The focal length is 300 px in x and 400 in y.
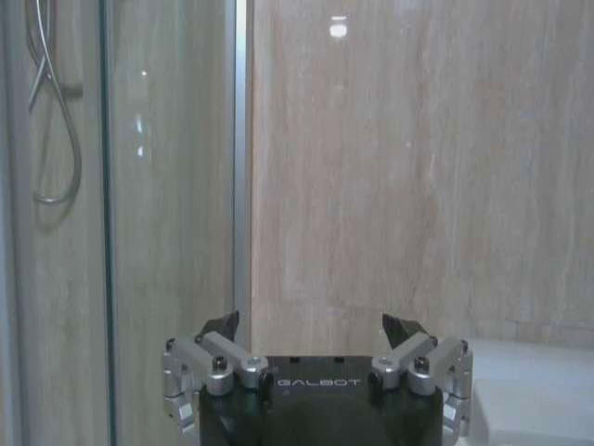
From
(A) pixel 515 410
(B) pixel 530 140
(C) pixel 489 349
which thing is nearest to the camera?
(A) pixel 515 410

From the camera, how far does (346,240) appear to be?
25.93 inches

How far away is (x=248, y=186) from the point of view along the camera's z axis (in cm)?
67.1

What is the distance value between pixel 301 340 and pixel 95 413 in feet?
1.40

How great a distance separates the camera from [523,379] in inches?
17.52

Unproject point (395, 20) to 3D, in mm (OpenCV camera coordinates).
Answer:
(197, -327, 624)

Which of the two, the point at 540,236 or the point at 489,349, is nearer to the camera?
the point at 489,349

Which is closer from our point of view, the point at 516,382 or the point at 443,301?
the point at 516,382

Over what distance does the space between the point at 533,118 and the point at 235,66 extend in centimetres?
61.2

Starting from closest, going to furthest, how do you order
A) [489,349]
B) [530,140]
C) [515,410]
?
[515,410]
[489,349]
[530,140]

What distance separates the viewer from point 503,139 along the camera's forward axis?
0.60 m

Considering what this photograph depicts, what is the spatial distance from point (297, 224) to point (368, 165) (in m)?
0.18

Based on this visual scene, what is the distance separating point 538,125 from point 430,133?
0.21 meters

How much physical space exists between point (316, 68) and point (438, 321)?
1.595 ft

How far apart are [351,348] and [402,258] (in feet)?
0.61

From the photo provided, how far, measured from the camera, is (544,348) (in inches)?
21.77

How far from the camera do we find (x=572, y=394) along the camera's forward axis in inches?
16.40

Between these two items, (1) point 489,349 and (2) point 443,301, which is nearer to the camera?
(1) point 489,349

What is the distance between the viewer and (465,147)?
613 millimetres

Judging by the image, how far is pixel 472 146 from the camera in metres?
0.61

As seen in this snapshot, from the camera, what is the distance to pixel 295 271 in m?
0.68

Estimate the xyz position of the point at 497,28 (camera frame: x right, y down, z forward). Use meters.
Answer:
(0.391, -0.300, 0.592)

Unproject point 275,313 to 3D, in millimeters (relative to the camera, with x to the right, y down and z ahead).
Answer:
(-60, 144, 690)
